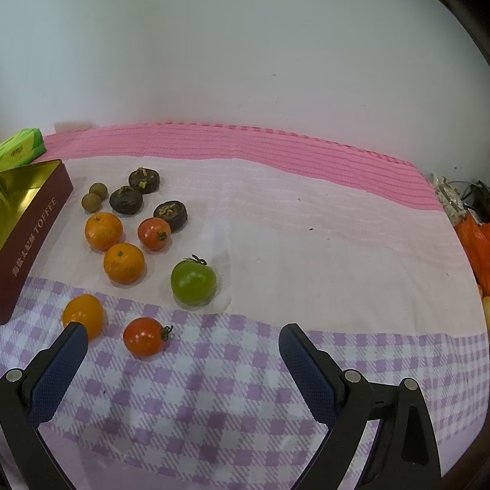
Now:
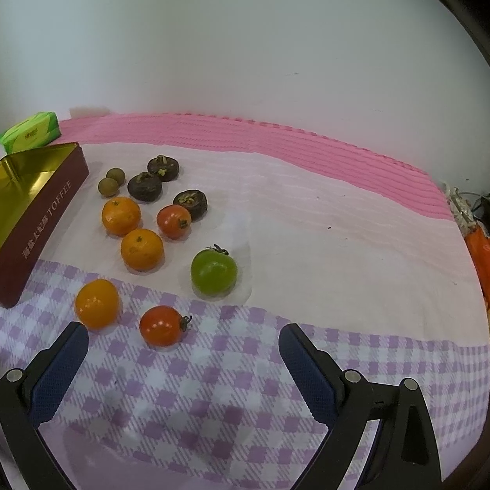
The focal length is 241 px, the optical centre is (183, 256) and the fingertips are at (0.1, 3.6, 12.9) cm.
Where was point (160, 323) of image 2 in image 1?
[142, 334]
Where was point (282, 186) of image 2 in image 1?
[262, 191]
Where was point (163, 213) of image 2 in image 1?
[143, 226]
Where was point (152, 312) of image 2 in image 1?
[134, 324]
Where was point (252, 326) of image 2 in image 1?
[232, 333]
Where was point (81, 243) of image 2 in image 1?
[67, 258]
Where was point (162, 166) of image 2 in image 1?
[142, 178]
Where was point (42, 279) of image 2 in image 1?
[32, 295]
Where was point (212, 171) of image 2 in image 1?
[191, 180]
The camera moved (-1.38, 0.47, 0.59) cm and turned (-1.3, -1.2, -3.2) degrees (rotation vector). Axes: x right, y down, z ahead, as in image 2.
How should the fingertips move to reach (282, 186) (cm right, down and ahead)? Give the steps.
In image 1: (262, 191)
Lens distortion: too large to triangulate
Depth ~ 28.3 cm
Right of the camera ~ 12.7 cm
Down from the camera ~ -8.9 cm
From the fingertips = (right, down, depth) - fingertips = (12.7, -8.9, 28.3) - (0.1, 3.6, 12.9) = (12.6, -12.5, 15.4) cm
Is that point where the fingertips would close? no
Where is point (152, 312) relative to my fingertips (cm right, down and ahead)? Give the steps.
In image 1: (134, 324)
Lens distortion: too large to triangulate
Depth ~ 17.0 cm
Right of the camera ~ -2.2 cm
Down from the camera ~ 4.1 cm
From the fingertips = (right, down, depth) - fingertips = (-2.2, 4.1, 17.0) - (0.1, 3.6, 12.9) = (-2.3, 0.5, 4.1) cm
Is that point where the fingertips would close? no
